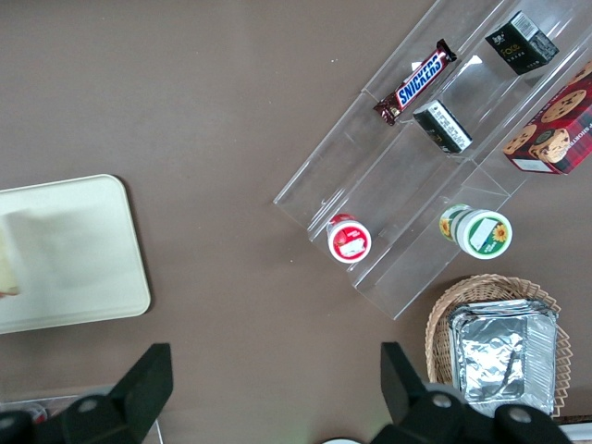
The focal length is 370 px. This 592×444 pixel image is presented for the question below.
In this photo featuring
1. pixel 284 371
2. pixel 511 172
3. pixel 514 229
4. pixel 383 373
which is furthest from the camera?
pixel 284 371

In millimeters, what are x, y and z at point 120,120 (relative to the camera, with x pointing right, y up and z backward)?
(-286, 156, -584)

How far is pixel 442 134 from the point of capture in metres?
0.437

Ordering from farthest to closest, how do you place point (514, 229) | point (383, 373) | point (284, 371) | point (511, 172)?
point (284, 371), point (514, 229), point (511, 172), point (383, 373)

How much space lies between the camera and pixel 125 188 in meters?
0.603

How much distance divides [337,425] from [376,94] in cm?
58.3

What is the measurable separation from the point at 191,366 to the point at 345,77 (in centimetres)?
55.8

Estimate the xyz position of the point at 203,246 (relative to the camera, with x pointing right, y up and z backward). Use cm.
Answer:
(-16.7, -4.6, -61.9)

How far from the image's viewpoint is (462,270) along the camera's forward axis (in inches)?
24.60

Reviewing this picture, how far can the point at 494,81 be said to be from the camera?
1.837 ft

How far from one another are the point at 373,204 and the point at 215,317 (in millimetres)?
335

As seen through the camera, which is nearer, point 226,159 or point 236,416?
point 226,159

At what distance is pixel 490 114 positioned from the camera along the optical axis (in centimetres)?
56.1

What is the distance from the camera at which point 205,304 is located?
2.096 feet

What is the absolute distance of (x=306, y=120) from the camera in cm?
57.9

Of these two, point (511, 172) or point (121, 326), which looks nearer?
point (511, 172)

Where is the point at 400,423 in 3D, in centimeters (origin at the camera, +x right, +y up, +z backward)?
(2.6, -5.3, -9.7)

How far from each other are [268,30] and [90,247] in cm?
45.9

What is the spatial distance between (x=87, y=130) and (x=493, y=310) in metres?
0.696

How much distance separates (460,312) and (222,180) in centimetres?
43.4

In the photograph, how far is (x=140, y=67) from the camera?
1.867 feet

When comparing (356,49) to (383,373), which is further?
(356,49)

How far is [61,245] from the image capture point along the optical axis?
629 millimetres
